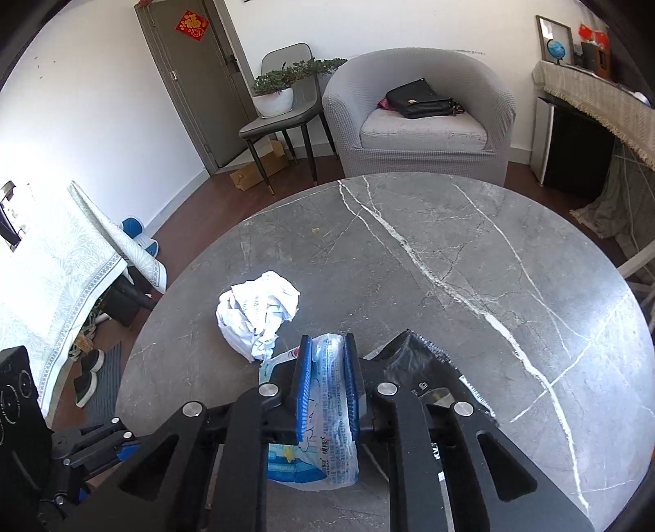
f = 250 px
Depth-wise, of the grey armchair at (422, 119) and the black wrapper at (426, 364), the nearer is the black wrapper.
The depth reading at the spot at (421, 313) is 153 mm.
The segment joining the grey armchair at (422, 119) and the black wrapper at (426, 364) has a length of 999 mm.
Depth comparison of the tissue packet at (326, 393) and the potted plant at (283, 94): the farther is the potted plant.
